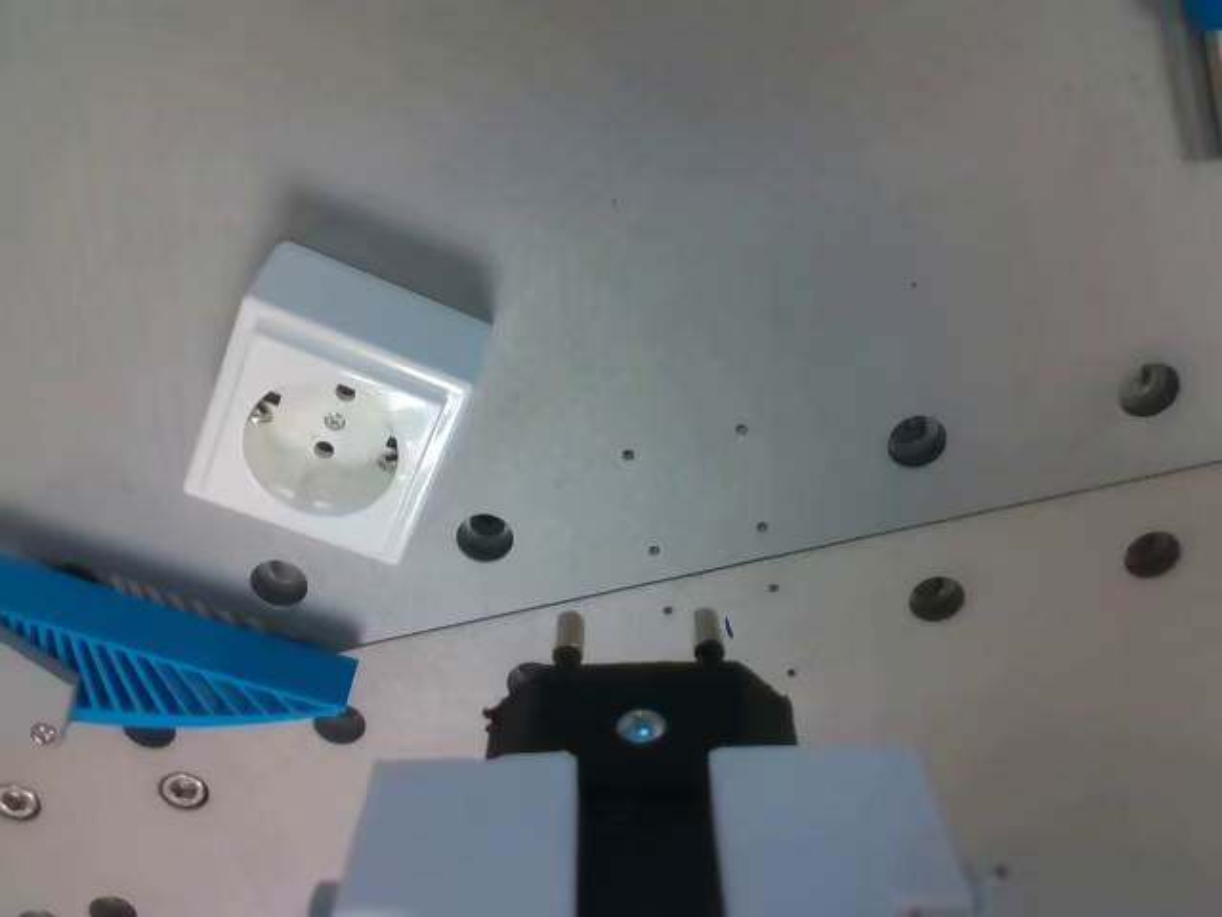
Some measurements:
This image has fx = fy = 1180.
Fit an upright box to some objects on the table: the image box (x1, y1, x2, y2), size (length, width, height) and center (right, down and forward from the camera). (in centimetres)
white power socket: [185, 243, 491, 564], [5.9, 5.9, 5.0], [-7.3, -1.7, 32.3] cm

